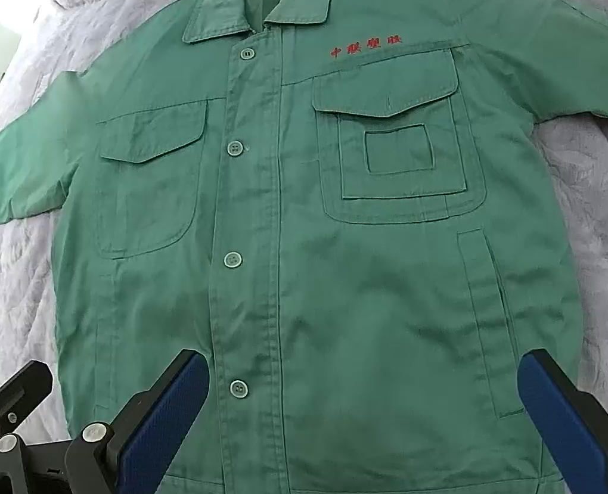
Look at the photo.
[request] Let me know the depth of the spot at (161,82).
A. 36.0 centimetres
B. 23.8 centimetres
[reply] A
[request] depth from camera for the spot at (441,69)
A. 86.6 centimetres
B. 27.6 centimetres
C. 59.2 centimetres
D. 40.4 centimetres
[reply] B
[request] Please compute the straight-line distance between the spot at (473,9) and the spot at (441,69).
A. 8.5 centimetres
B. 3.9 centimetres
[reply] A
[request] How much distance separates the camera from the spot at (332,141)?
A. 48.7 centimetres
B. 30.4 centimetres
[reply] B
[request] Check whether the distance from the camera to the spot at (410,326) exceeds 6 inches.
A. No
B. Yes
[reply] B
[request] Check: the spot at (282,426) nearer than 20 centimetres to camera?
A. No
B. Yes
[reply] A
